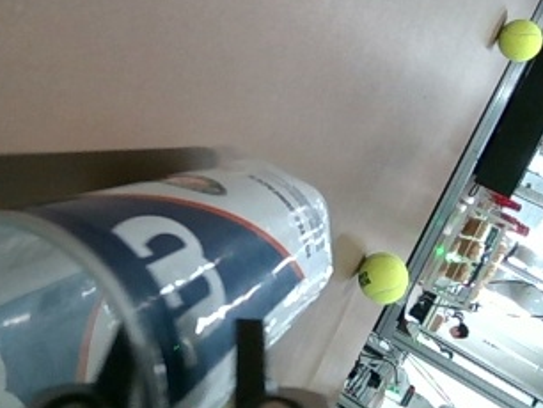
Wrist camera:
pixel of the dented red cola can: not in view
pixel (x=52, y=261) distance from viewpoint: 204 mm
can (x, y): (x=109, y=286)
